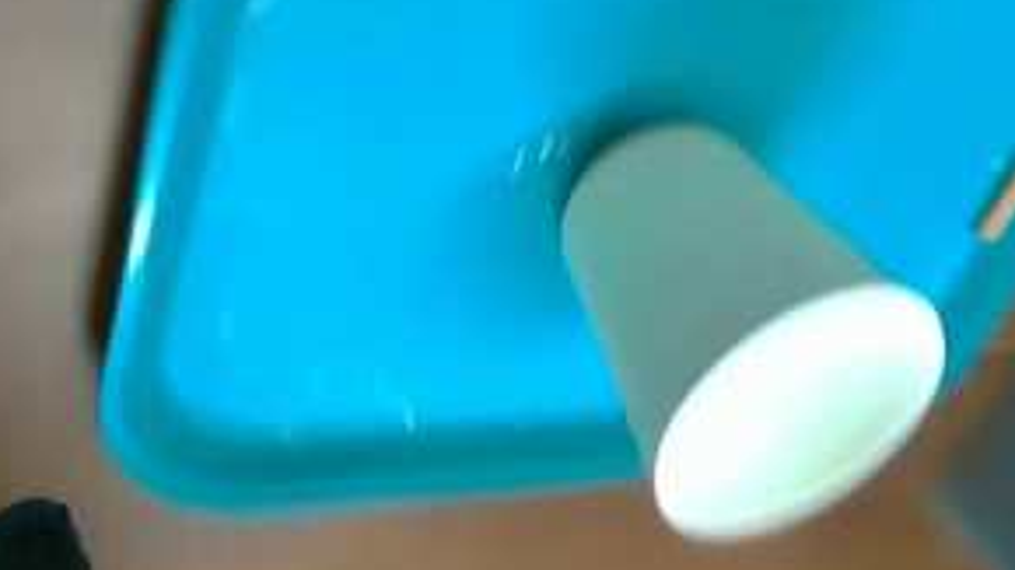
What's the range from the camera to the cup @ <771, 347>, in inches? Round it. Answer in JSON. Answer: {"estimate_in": 9}
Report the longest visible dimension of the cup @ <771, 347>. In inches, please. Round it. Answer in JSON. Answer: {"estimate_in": 4}
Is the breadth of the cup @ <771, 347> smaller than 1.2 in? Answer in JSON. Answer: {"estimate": false}
